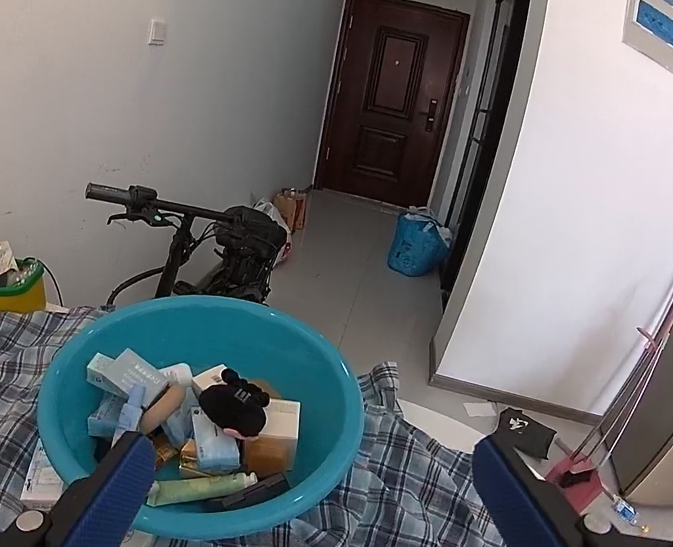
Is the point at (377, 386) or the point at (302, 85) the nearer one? The closer one is the point at (377, 386).
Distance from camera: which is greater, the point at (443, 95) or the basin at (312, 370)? The farther one is the point at (443, 95).
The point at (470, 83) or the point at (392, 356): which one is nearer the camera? The point at (392, 356) is nearer.
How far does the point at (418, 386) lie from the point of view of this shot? Looks like 1.77 m.
